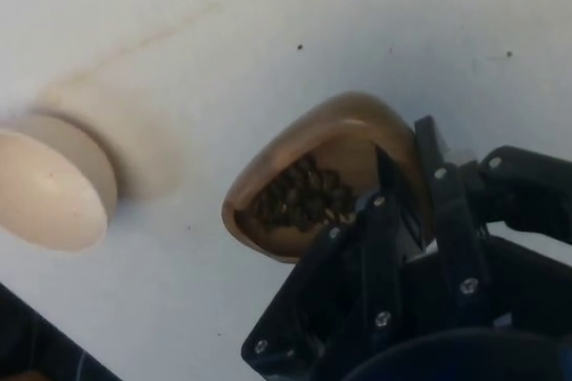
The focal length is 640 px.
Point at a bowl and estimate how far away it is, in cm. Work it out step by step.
Location: (56, 174)
Edge pixels: (57, 118), (57, 249)
Size in the image = 249 − 118 = 131 px
Physical size ≈ 11.0 cm
Distance from the camera = focal length × physical size / size in the image = 640 × 11.0 / 131 = 53.7 cm
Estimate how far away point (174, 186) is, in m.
0.518
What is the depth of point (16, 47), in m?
0.458
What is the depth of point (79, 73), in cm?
46.0
